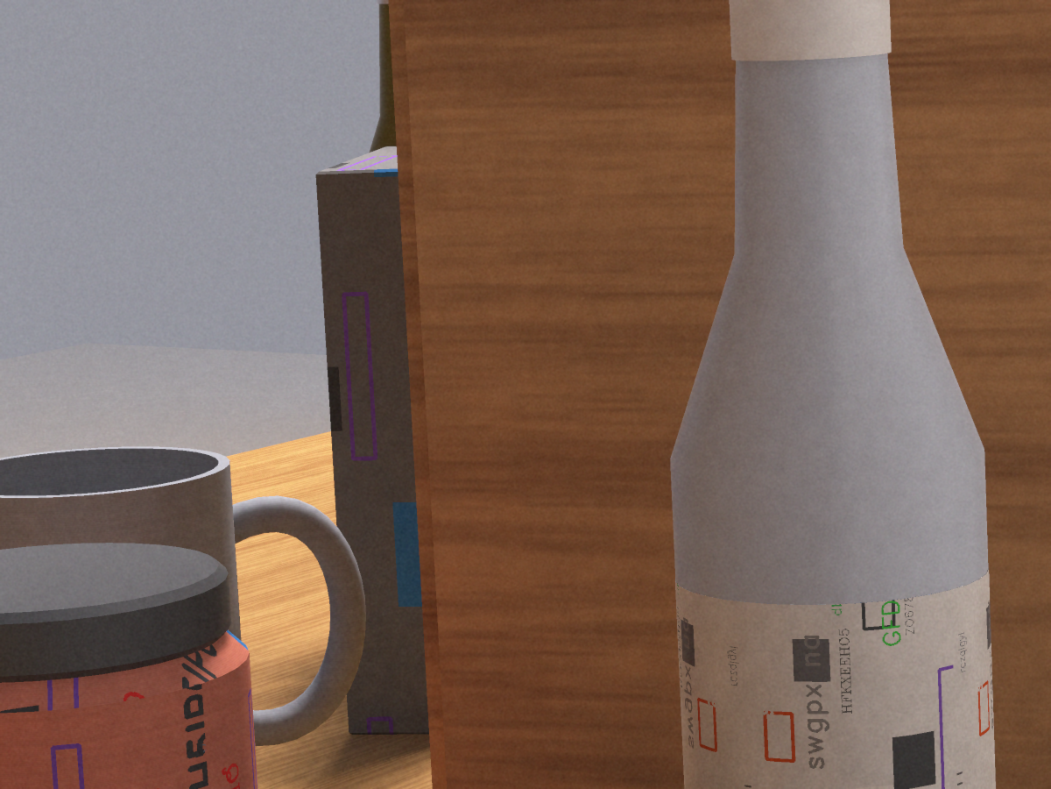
Question: depth from camera for the point at [384, 270]
I need it in cm. Digits only.
Answer: 100.7

Question: is the camera less than 30 cm away from the point at [971, 373]
Answer: No.

Question: which one closer to camera, the point at [752, 185] or the point at [308, 741]?
Answer: point at [752, 185]

Question: what's the gap in depth from the point at [1036, 372] to the point at [67, 501]
I need it in cm. Digits only.
Answer: 12.2

